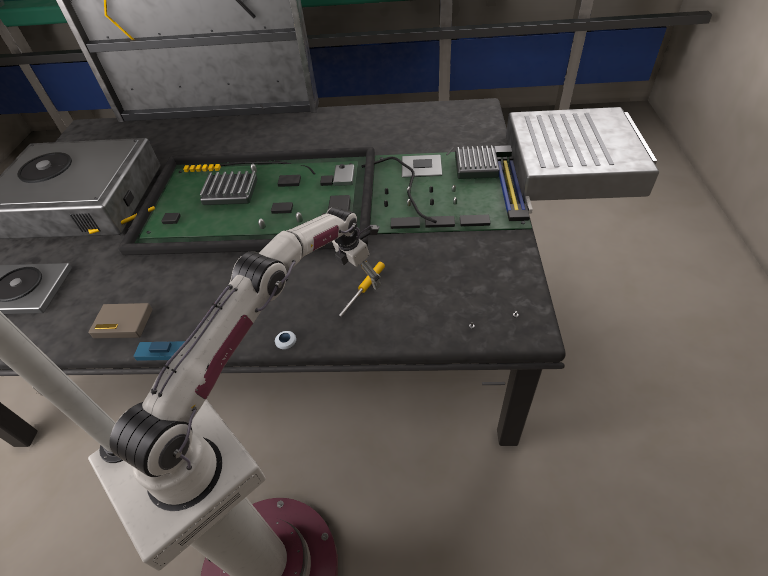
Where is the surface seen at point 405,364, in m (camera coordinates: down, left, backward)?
(0.235, -0.066, -1.493)

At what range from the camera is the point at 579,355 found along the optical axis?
2.250 meters

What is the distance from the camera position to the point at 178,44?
7.392 feet

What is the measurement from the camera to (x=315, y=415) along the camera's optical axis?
7.016 feet

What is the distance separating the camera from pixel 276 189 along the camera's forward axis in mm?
2021

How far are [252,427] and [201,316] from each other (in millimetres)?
722

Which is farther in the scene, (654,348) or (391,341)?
(654,348)

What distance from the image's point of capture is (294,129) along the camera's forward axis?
2.380 m

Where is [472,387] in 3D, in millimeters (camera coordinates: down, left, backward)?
(445, -396, -2178)

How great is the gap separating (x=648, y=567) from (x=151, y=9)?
117.66 inches

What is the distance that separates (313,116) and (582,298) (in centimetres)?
164.4

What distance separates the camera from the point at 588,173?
179.4 cm

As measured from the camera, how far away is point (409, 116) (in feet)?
7.833

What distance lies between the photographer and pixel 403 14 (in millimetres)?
3309

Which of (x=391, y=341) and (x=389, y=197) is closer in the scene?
(x=391, y=341)

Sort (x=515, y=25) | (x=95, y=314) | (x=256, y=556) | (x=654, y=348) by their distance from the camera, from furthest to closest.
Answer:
(x=515, y=25) > (x=654, y=348) > (x=95, y=314) > (x=256, y=556)

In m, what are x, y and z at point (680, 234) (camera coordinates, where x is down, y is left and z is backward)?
(-0.300, -1.663, -2.730)

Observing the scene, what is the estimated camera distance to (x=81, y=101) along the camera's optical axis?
332.3 cm

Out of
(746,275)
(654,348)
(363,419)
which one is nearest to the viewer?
(363,419)

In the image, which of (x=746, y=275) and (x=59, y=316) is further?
(x=746, y=275)

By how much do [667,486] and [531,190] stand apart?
1233 millimetres

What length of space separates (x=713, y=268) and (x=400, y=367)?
201.2 centimetres

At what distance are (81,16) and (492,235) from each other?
6.889 feet
